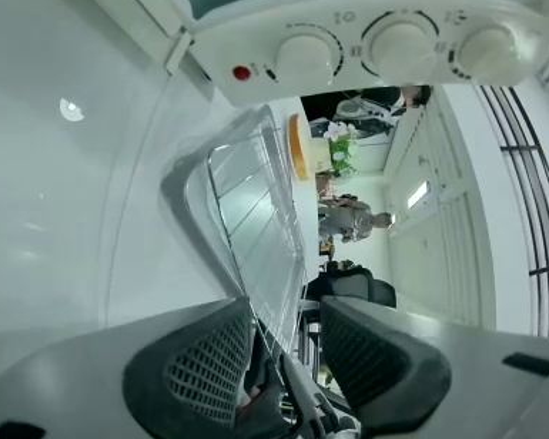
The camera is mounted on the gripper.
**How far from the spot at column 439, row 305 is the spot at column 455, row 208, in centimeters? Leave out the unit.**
179

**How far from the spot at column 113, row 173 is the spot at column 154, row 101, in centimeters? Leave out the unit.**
5

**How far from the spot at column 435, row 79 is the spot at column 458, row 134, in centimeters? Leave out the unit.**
292

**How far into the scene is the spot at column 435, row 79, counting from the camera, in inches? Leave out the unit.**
4

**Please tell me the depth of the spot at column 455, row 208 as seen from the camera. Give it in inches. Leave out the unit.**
103

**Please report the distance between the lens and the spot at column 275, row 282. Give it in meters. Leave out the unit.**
0.32

